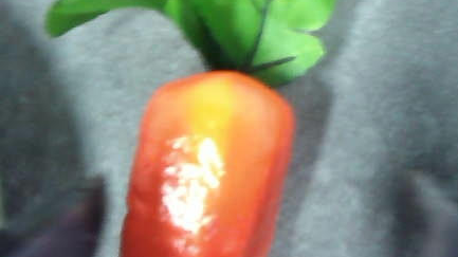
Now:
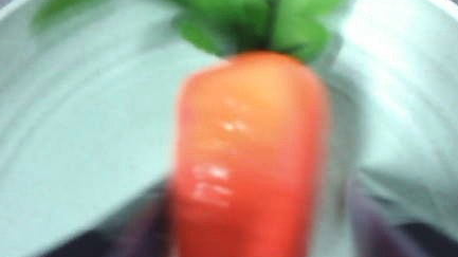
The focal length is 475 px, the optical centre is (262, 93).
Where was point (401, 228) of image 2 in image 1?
on the gripper
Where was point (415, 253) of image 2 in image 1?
on the gripper
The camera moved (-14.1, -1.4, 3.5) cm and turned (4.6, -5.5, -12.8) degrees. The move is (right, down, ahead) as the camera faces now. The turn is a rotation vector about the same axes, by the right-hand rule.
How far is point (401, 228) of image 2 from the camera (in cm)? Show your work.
Same point in image 1: it moves with the camera, so can't triangulate
Estimated depth ≈ 9.9 cm
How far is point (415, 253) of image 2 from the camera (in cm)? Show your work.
Same point in image 1: it moves with the camera, so can't triangulate
Estimated depth ≈ 9.0 cm
